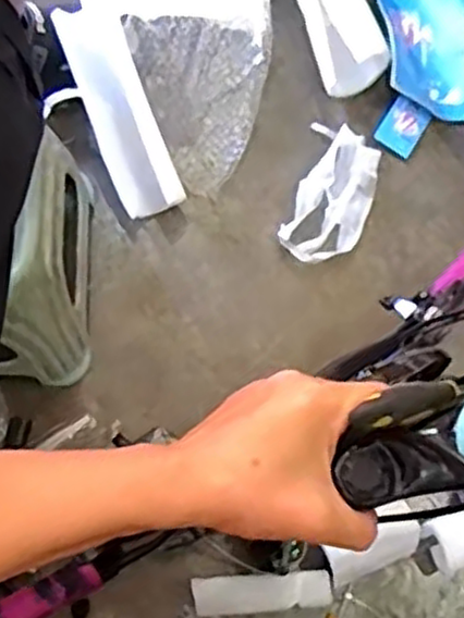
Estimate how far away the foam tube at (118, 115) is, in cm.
93.1
